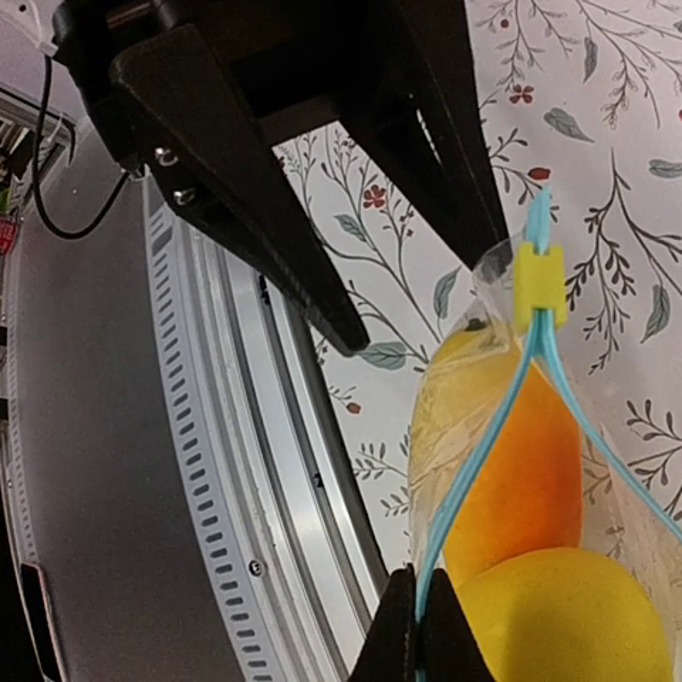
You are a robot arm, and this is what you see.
Q: Does the hand's line of travel pass the longer orange-yellow fruit near x=522, y=505 at a distance of 10mm or less? Return JSON.
A: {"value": false}
Q: how far forward along the approach axis is the longer orange-yellow fruit near x=522, y=505 relative to the finger tips
(Unit: mm) Return JSON.
A: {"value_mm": 41}
Q: Q: in the end effector's frame, how should the end effector translate to align with the rounded bright yellow fruit near x=560, y=614, in mm? Return JSON. Count left and down as positive.
A: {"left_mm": -34, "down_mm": 14}
